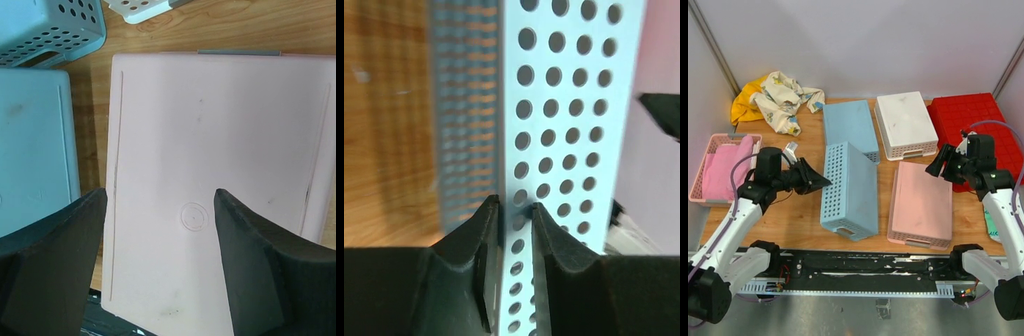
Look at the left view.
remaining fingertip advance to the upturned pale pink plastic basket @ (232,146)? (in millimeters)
around 67 millimeters

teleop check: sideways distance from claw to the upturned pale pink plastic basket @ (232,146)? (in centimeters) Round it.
right by 5 centimeters

